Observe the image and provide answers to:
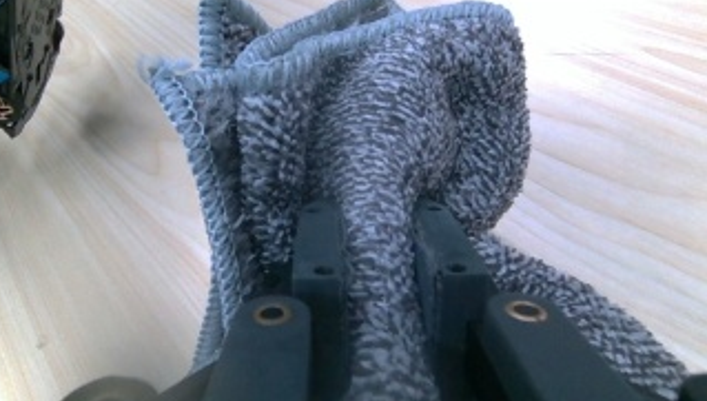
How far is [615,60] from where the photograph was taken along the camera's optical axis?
215 millimetres

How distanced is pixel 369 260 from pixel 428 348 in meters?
0.018

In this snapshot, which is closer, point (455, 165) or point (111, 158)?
point (455, 165)

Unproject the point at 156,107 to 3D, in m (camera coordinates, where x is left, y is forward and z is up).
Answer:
(0.115, 0.274, 0.054)

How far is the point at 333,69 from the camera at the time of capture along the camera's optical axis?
107mm

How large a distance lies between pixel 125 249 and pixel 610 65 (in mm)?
234

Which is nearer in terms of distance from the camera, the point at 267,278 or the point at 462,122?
the point at 267,278

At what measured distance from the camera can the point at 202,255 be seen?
211 mm

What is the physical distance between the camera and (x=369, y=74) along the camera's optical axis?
0.105 metres

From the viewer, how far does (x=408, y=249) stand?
0.090m

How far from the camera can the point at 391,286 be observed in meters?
0.083

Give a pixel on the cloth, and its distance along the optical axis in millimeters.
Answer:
(380,109), 100 millimeters

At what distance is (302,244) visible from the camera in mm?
80

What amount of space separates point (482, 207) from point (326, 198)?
45mm

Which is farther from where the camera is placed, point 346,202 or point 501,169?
point 501,169

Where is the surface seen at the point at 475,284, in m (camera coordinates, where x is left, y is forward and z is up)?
(-0.018, 0.074, -0.013)

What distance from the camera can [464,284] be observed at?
0.074 metres

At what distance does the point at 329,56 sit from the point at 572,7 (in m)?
0.182
